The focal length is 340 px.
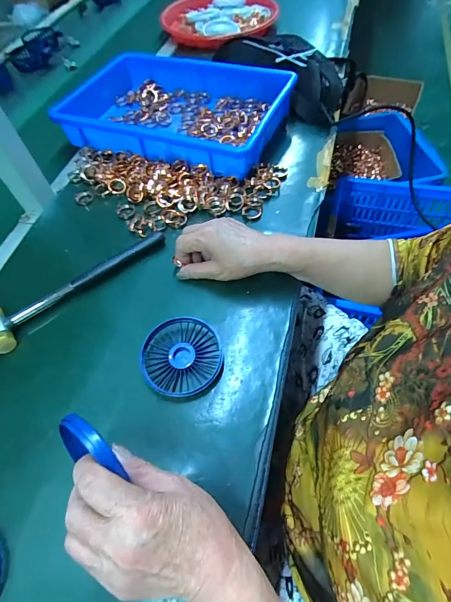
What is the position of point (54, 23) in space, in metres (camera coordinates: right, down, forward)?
(-0.417, -0.678, 0.843)

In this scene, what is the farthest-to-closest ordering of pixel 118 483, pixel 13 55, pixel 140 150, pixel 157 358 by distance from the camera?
1. pixel 13 55
2. pixel 140 150
3. pixel 157 358
4. pixel 118 483

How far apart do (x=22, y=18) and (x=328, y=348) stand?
1.064 meters

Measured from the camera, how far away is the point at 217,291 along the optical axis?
0.429 meters

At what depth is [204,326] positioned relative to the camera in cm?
39.0

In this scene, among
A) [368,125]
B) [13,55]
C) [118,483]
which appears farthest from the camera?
[368,125]

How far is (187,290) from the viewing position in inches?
17.05

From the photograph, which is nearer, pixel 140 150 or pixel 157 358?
pixel 157 358

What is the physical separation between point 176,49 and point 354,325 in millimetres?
739

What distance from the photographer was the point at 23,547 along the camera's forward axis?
0.298 m

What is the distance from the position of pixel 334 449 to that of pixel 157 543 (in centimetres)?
14.4

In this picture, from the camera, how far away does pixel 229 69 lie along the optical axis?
1.945 feet

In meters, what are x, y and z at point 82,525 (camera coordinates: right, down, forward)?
(-0.092, 0.145, 0.219)

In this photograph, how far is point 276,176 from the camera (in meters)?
0.530

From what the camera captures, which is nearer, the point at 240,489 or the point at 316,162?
the point at 240,489

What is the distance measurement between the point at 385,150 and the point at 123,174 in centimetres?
119.8

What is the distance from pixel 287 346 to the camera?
1.254 ft

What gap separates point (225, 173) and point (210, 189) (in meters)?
0.041

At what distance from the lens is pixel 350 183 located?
1.039 m

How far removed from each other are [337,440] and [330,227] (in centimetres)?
77.5

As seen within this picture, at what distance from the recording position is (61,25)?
868 mm

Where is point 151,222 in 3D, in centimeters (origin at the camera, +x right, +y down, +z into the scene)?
(-10.4, -11.1, 48.2)

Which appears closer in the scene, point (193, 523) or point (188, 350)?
point (193, 523)
